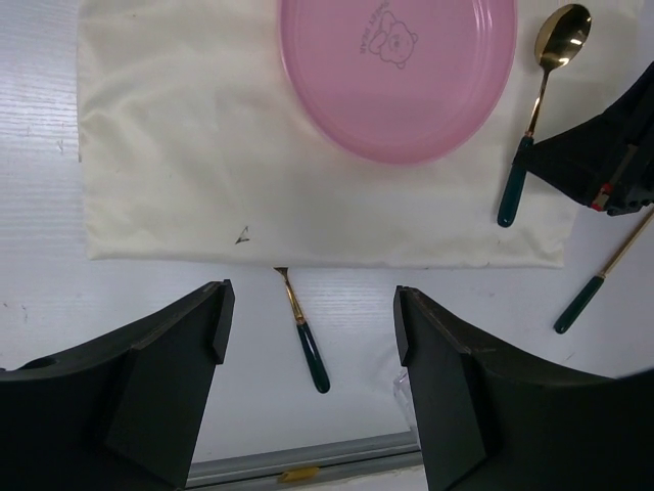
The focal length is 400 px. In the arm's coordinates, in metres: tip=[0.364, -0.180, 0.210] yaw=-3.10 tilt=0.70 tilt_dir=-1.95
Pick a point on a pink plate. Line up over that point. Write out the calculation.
Pink plate: at (399, 79)
Where the gripper would land: (246, 213)
Offset right in the picture ≈ 0.130 m
Offset up in the picture ≈ 0.106 m
Picture right, in the arm's axes = (cos(yaw), sin(yaw)) = (cos(-3.10), sin(-3.10)) = (-0.999, -0.042)
Picture up, in the arm's axes = (-sin(yaw), cos(yaw)) = (0.042, -0.999)
Move = offset right * picture right + offset up * picture up = 0.130 * (-0.999, -0.042) + 0.106 * (0.042, -0.999) = (-0.125, -0.111) m
Goal = tip + move = (0.364, -0.180) + (-0.125, -0.111) = (0.239, -0.291) m
Distance to move = sqrt((-0.125)^2 + (-0.111)^2) = 0.167 m
Lined up before moving (within 0.02 m)? 0.167 >= 0.02, so no
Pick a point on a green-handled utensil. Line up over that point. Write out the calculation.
Green-handled utensil: at (317, 367)
Where the gripper would land: (246, 213)
Offset right in the picture ≈ 0.061 m
Offset up in the picture ≈ -0.153 m
Picture right, in the arm's axes = (cos(yaw), sin(yaw)) = (cos(-3.10), sin(-3.10)) = (-0.999, -0.042)
Picture up, in the arm's axes = (-sin(yaw), cos(yaw)) = (0.042, -0.999)
Move = offset right * picture right + offset up * picture up = 0.061 * (-0.999, -0.042) + (-0.153) * (0.042, -0.999) = (-0.067, 0.150) m
Goal = tip + move = (0.364, -0.180) + (-0.067, 0.150) = (0.297, -0.030) m
Distance to move = sqrt((-0.067)^2 + 0.150^2) = 0.164 m
Lined up before moving (within 0.02 m)? 0.164 >= 0.02, so no
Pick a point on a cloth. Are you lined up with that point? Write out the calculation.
Cloth: at (205, 159)
Where the gripper would land: (246, 213)
Offset right in the picture ≈ -0.028 m
Offset up in the picture ≈ 0.042 m
Picture right, in the arm's axes = (cos(yaw), sin(yaw)) = (cos(-3.10), sin(-3.10)) = (-0.999, -0.042)
Picture up, in the arm's axes = (-sin(yaw), cos(yaw)) = (0.042, -0.999)
Move = offset right * picture right + offset up * picture up = -0.028 * (-0.999, -0.042) + 0.042 * (0.042, -0.999) = (0.030, -0.041) m
Goal = tip + move = (0.364, -0.180) + (0.030, -0.041) = (0.394, -0.221) m
Distance to move = sqrt(0.030^2 + (-0.041)^2) = 0.051 m
Lined up (within 0.02 m)? 0.051 >= 0.02, so no
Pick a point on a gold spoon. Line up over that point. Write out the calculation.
Gold spoon: at (564, 33)
Where the gripper would land: (246, 213)
Offset right in the picture ≈ 0.262 m
Offset up in the picture ≈ 0.144 m
Picture right, in the arm's axes = (cos(yaw), sin(yaw)) = (cos(-3.10), sin(-3.10)) = (-0.999, -0.042)
Picture up, in the arm's axes = (-sin(yaw), cos(yaw)) = (0.042, -0.999)
Move = offset right * picture right + offset up * picture up = 0.262 * (-0.999, -0.042) + 0.144 * (0.042, -0.999) = (-0.256, -0.155) m
Goal = tip + move = (0.364, -0.180) + (-0.256, -0.155) = (0.108, -0.335) m
Distance to move = sqrt((-0.256)^2 + (-0.155)^2) = 0.299 m
Lined up before moving (within 0.02 m)? 0.299 >= 0.02, so no
